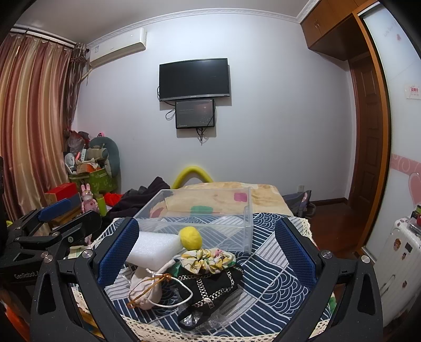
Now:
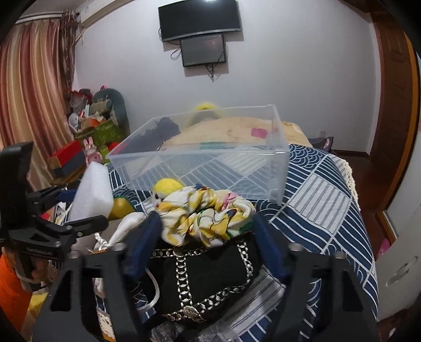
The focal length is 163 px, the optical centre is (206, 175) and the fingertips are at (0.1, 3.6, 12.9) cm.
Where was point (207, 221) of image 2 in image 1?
[212, 262]
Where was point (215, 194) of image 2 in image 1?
[209, 251]
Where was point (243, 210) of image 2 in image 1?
[228, 256]
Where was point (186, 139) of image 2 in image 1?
[179, 202]
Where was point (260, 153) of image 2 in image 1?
[236, 226]
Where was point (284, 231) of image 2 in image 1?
[252, 268]
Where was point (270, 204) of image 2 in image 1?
[244, 253]
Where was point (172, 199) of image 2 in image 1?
[190, 253]
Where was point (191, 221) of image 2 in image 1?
[202, 262]
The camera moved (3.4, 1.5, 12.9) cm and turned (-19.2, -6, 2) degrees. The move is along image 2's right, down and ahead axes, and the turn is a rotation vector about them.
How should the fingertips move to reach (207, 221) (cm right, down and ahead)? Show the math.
Match in image 1: (212, 262)
Lens distortion: too large to triangulate
Depth ≈ 10.7 cm
Right of the camera = (x - centre x) × depth / focal length = (207 - 206) × 10.7 / 163 = 0.1 cm
Down from the camera = (y - centre y) × depth / focal length = (221 - 175) × 10.7 / 163 = 3.0 cm
Offset = (right, down, depth) - fingertips = (0.1, 3.0, 10.7) - (0.1, 3.6, 12.9) = (0.0, -0.6, -2.2) cm
Between the fingers? maybe
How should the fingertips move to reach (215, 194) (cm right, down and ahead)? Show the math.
Match in image 1: (209, 251)
Lens distortion: too large to triangulate
Depth ≈ 12.8 cm
Right of the camera = (x - centre x) × depth / focal length = (215 - 206) × 12.8 / 163 = 0.7 cm
Down from the camera = (y - centre y) × depth / focal length = (194 - 175) × 12.8 / 163 = 1.5 cm
Offset = (right, down, depth) - fingertips = (0.7, 1.5, 12.8) - (0.1, 3.6, 12.9) = (0.6, -2.1, -0.1) cm
Between the fingers? no
